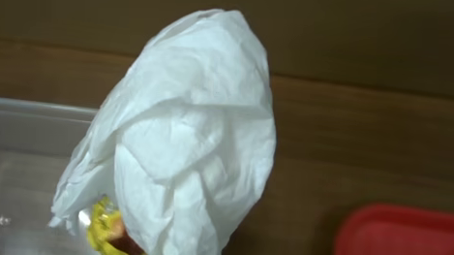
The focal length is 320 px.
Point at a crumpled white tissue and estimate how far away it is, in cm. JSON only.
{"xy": [186, 143], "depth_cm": 7.6}
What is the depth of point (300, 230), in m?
0.303
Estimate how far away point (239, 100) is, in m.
0.080
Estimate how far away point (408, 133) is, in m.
0.326
